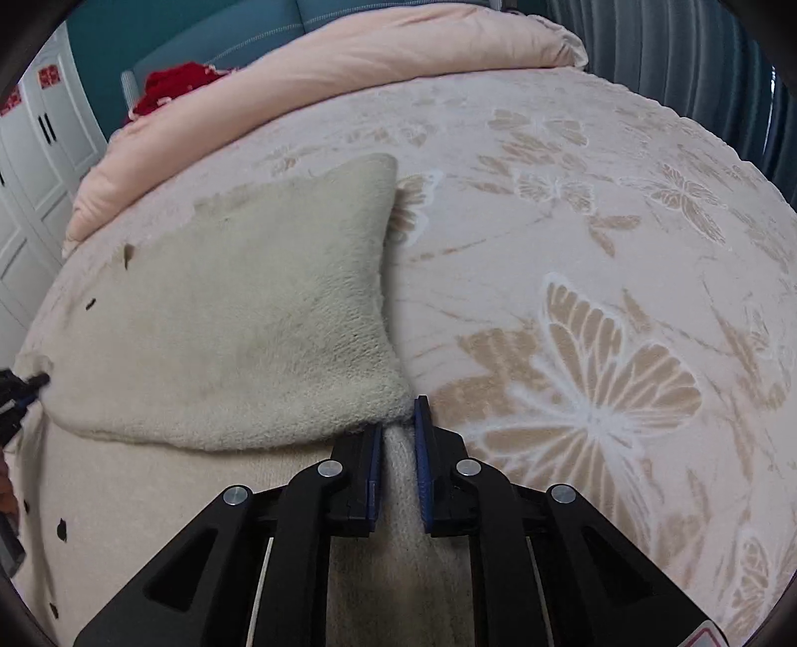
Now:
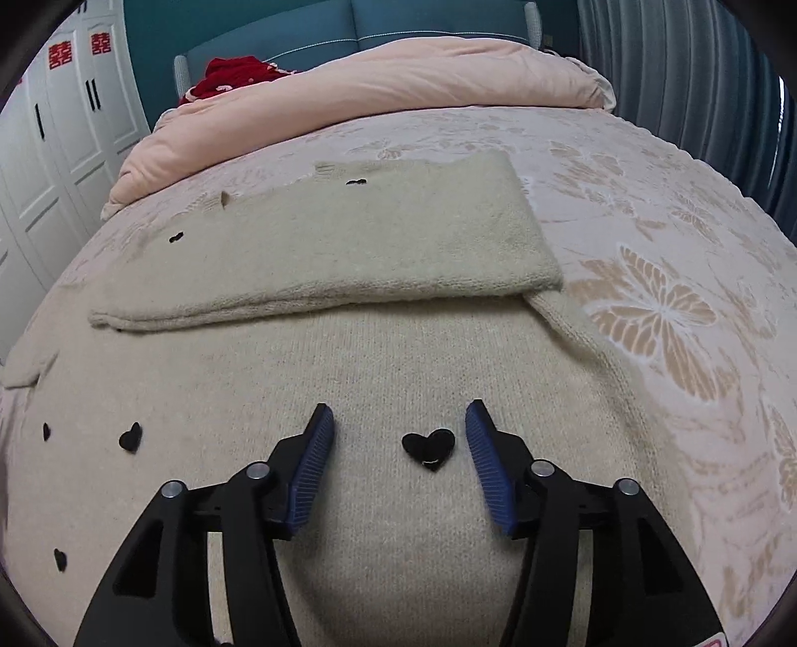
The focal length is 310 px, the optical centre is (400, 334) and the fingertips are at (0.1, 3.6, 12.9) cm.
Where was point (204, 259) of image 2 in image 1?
[99, 342]
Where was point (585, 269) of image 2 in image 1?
[464, 354]
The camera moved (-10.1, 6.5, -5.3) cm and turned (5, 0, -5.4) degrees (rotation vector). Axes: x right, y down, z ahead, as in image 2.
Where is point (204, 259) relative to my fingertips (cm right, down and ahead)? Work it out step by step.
Same point in image 1: (99, 342)
Lens distortion: too large to triangulate
Depth by eye ≈ 22.8 cm
Right of the camera ≈ -17.4 cm
Down from the camera ≈ -6.7 cm
Offset = (right, down, depth) - fingertips = (-17.4, -6.7, 22.8) - (0.1, 3.6, 12.9) = (-17.5, -10.3, 9.9) cm
Is that point where the fingertips would close? no
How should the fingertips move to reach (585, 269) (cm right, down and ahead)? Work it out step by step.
Same point in image 1: (464, 354)
Lens distortion: too large to triangulate
Depth by eye ≈ 18.0 cm
Right of the camera ≈ 12.6 cm
Down from the camera ≈ -4.4 cm
Offset = (right, down, depth) - fingertips = (12.6, -4.4, 18.0) - (0.1, 3.6, 12.9) = (12.5, -8.0, 5.1) cm
Is that point where the fingertips would close? no
